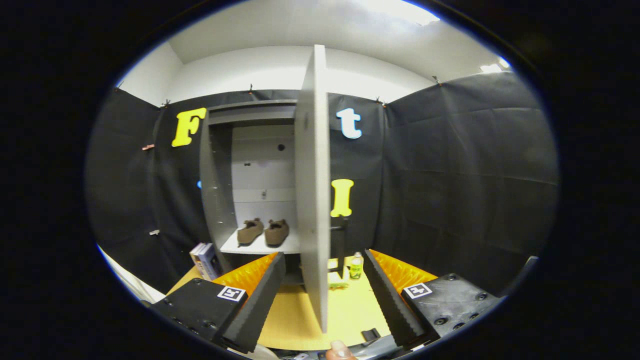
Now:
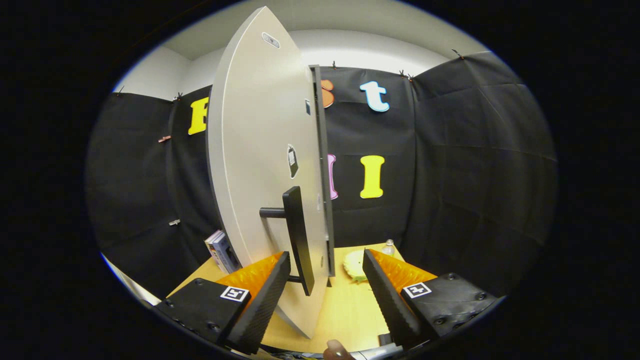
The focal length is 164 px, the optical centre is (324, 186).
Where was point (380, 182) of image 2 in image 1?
[349, 202]
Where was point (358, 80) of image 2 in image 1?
[336, 107]
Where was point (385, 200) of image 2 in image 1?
[353, 219]
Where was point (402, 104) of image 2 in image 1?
[374, 131]
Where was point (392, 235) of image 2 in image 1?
[359, 249]
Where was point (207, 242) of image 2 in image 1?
[192, 253]
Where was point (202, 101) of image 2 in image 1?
[189, 113]
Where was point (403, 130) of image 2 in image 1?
[372, 155]
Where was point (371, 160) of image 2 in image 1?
[341, 183]
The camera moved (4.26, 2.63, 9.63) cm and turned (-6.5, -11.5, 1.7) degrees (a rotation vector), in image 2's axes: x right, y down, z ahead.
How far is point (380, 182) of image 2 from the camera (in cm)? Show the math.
In image 1: (349, 202)
Lens distortion: small
Without the rotation = (349, 202) rotated by (6.5, 11.5, -1.7) degrees = (384, 182)
Disparity in x = 384 − 380 = 4 px, too small to triangulate
Depth ≈ 101.9 cm
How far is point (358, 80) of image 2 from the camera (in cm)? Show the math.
In image 1: (336, 107)
Lens distortion: too large to triangulate
Depth ≈ 84.9 cm
